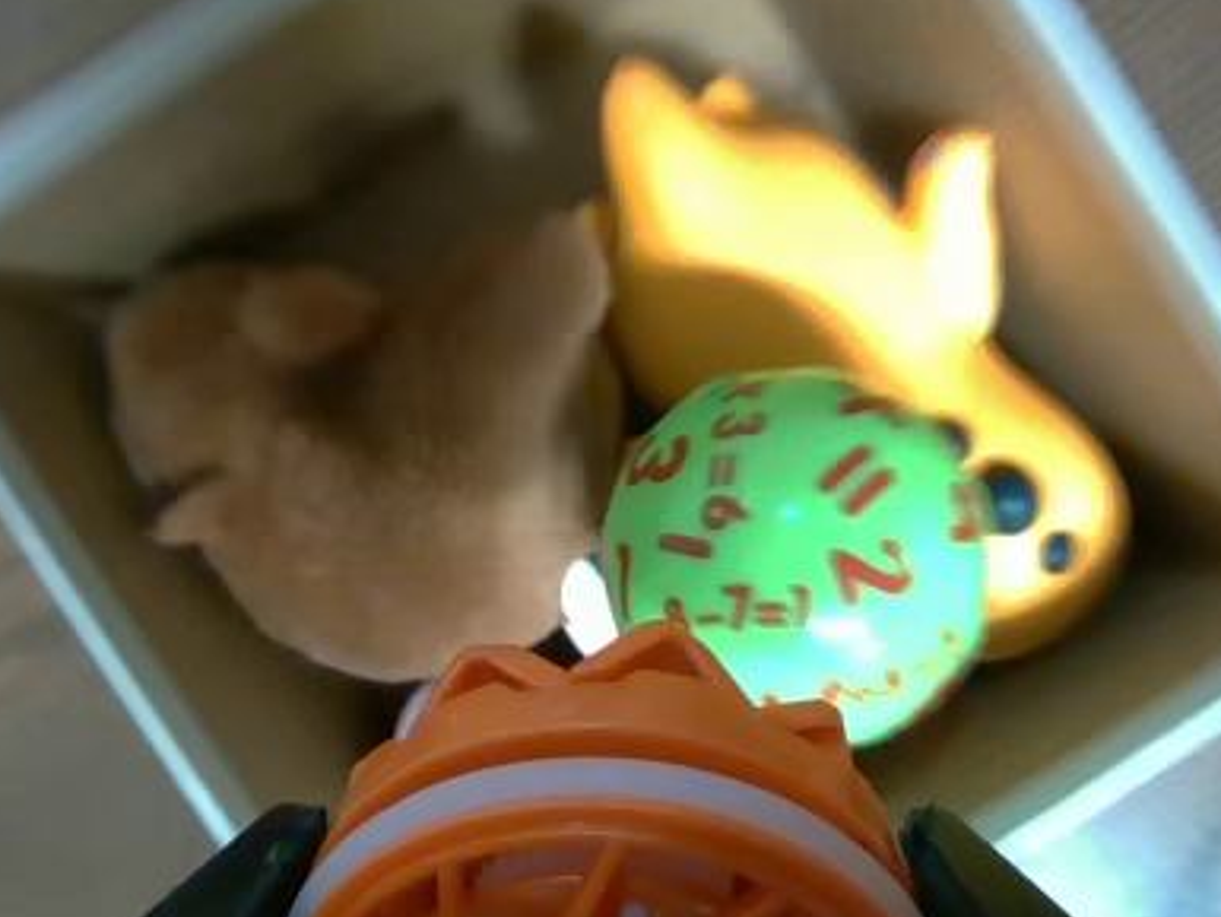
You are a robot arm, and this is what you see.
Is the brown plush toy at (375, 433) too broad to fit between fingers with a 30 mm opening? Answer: yes
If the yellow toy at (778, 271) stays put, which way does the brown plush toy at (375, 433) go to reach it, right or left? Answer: right
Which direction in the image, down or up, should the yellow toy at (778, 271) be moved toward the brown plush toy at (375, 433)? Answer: down
